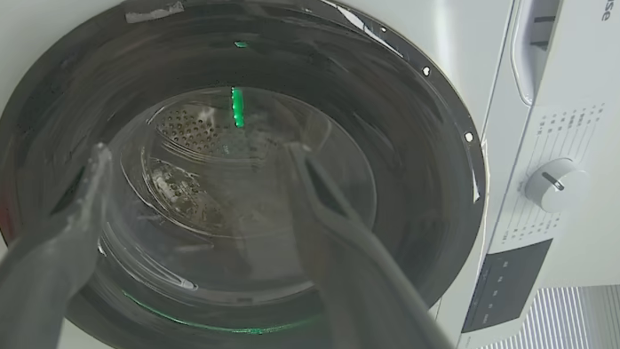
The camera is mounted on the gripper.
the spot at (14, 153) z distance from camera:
38.2 centimetres
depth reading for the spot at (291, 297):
57.1 centimetres
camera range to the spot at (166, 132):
47.2 centimetres
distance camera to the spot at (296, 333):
57.9 centimetres
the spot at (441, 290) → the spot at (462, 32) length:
29.0 centimetres
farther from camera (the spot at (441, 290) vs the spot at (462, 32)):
the spot at (441, 290)
